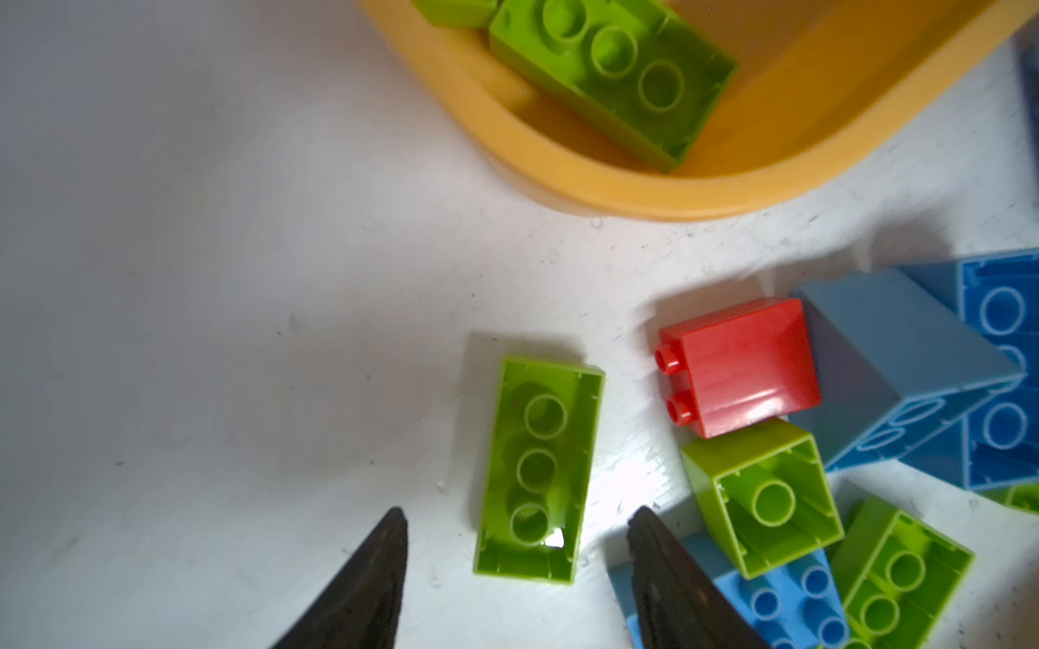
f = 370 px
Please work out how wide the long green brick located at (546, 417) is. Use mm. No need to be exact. Probably around 32 mm.
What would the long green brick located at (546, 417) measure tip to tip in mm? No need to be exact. Estimated 65 mm.
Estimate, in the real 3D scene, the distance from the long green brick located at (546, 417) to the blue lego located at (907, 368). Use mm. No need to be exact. Around 94 mm, point to point.
